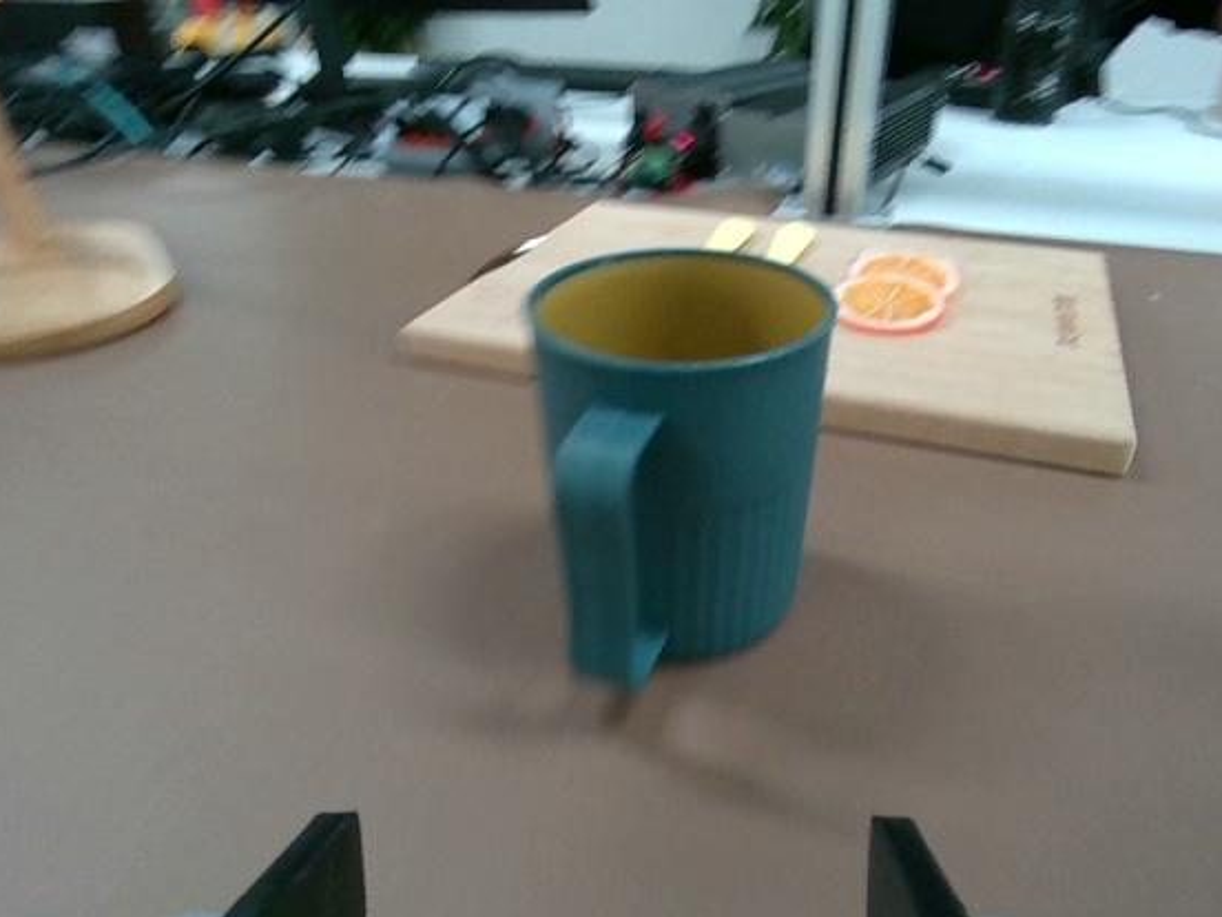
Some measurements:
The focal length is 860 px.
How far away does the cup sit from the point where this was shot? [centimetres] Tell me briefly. Maybe 20.9 centimetres.
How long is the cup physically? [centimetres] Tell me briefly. 12.1 centimetres end to end.
